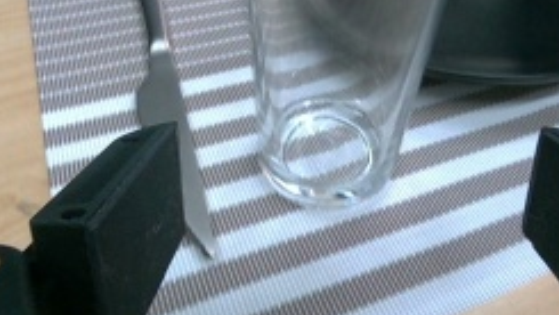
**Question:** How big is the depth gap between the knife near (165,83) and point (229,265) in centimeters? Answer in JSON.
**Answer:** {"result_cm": 5.7}

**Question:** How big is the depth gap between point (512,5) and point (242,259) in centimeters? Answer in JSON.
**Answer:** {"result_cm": 9.6}

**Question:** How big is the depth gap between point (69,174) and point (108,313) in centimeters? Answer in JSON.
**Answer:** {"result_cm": 13.7}

